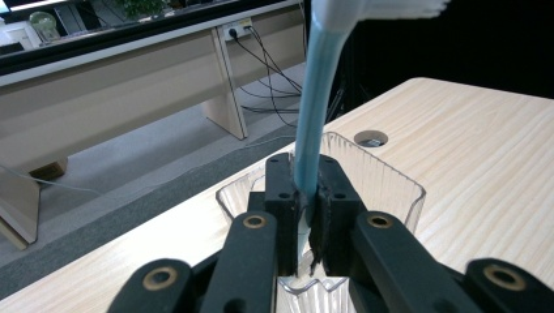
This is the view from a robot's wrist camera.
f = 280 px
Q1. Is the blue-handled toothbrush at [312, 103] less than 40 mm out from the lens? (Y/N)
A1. N.

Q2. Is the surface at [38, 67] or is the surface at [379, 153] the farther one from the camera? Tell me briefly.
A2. The surface at [38, 67], by depth.

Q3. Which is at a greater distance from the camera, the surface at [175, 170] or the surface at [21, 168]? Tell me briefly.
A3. The surface at [175, 170] is deeper.

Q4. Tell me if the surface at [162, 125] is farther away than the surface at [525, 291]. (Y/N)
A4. Y.

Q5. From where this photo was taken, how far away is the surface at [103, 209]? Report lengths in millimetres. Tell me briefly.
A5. About 1306 mm from the camera.

